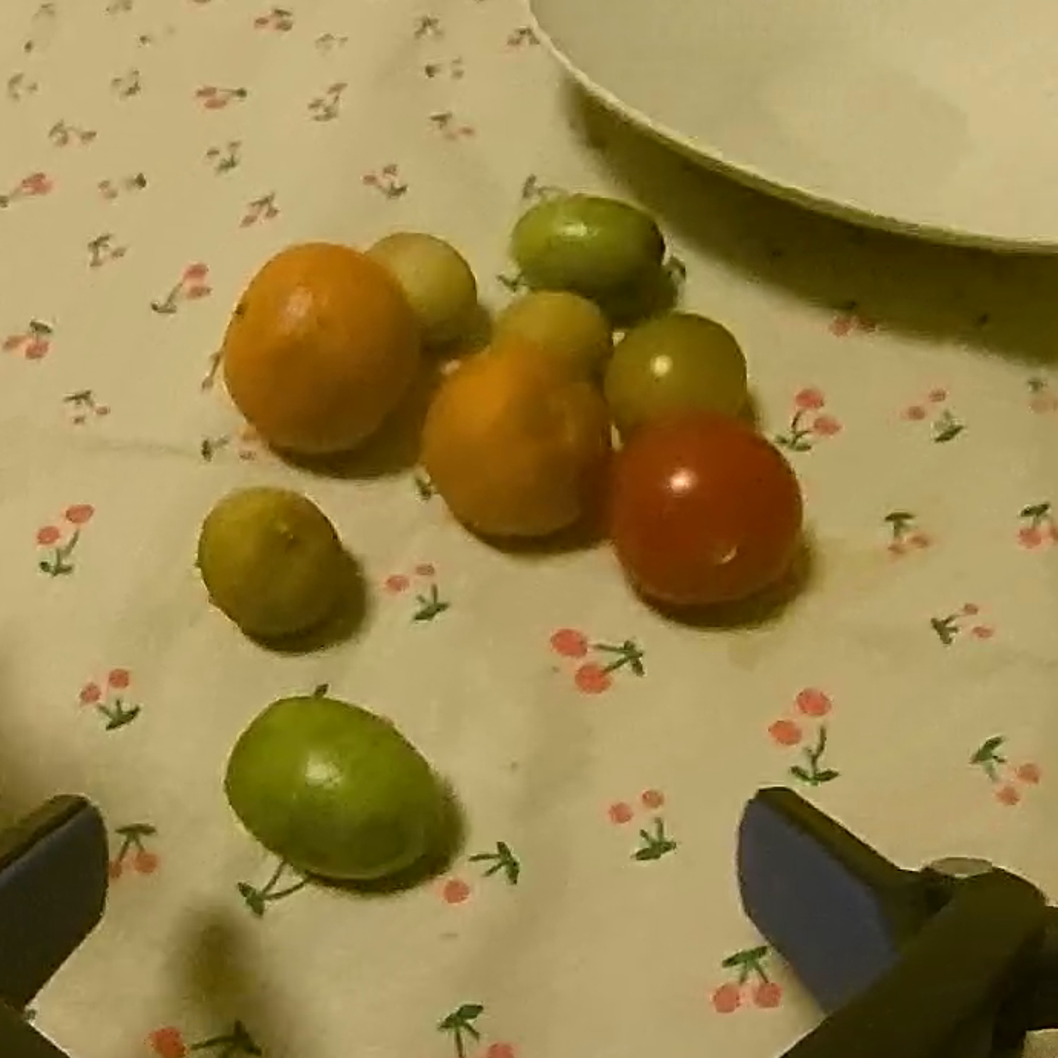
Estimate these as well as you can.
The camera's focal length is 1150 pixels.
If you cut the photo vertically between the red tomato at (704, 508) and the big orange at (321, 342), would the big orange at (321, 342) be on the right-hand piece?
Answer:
no
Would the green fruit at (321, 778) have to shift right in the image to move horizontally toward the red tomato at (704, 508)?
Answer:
yes
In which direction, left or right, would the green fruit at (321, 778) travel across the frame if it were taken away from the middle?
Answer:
left
